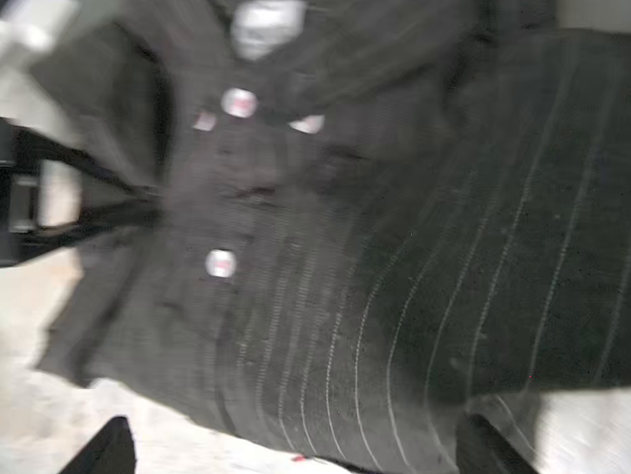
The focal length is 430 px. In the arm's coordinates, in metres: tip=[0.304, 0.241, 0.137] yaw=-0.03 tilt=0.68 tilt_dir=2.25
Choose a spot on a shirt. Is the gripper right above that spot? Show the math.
Shirt: at (315, 284)
Spot straight below the gripper: (407, 314)
Gap right in the picture ≈ -0.029 m
Gap up in the picture ≈ 0.018 m
Picture right, in the arm's axes = (cos(yaw), sin(yaw)) = (cos(-0.03), sin(-0.03)) = (1.000, -0.030)
Picture up, in the arm's axes = (-sin(yaw), cos(yaw)) = (0.030, 1.000)
Move = gap right × picture right + gap up × picture up = -0.029 × (1.000, -0.030) + 0.018 × (0.030, 1.000) = (-0.028, 0.019) m
Goal = tip + move = (0.304, 0.241) + (-0.028, 0.019) = (0.276, 0.260) m
Distance to move = √((-0.028)² + 0.019²) = 0.034 m
Lined up (within 0.02 m)? 0.034 ≥ 0.02, so no
